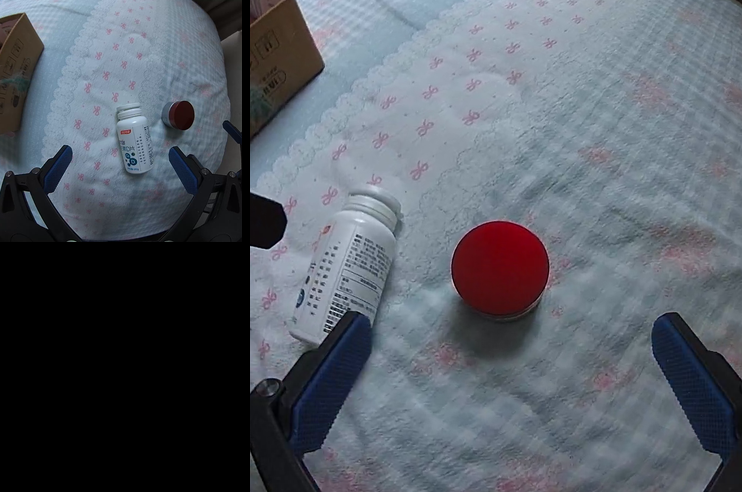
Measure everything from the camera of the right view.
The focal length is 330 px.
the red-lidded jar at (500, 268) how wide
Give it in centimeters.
roughly 5.2 centimeters
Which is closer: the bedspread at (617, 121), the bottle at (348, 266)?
the bottle
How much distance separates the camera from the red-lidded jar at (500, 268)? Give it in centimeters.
roughly 17.2 centimeters
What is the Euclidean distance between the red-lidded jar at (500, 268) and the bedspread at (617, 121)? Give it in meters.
roughly 0.166 meters
